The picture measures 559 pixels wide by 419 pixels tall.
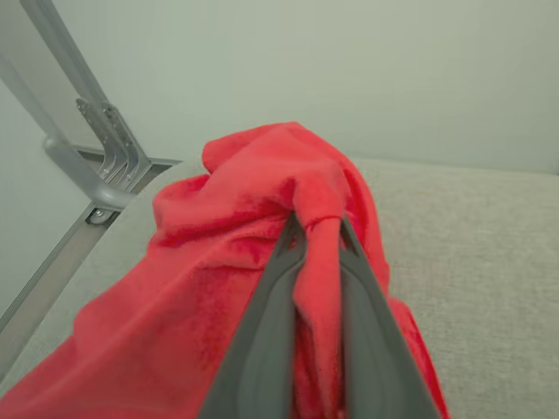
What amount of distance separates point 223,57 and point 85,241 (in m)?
0.493

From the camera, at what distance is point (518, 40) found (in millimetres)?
353

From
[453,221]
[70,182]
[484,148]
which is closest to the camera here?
[453,221]

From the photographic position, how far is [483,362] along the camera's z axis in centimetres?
14.6

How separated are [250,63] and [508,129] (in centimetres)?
46.7

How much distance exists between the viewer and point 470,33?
14.37 inches

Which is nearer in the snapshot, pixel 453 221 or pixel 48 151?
pixel 453 221

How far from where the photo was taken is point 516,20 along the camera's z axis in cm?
33.7

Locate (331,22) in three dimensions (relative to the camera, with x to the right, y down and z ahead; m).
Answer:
(0.078, -0.282, 0.409)

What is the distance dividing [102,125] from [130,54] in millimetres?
195

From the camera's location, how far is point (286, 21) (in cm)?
42.6

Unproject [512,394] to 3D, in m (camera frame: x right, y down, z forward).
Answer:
(0.120, 0.097, 0.134)

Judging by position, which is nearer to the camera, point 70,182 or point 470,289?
point 470,289

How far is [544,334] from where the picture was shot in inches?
5.88

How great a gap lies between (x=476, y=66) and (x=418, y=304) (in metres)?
0.415

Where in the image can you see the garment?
(212, 262)

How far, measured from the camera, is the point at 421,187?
0.798 feet

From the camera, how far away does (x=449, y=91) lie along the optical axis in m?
0.434
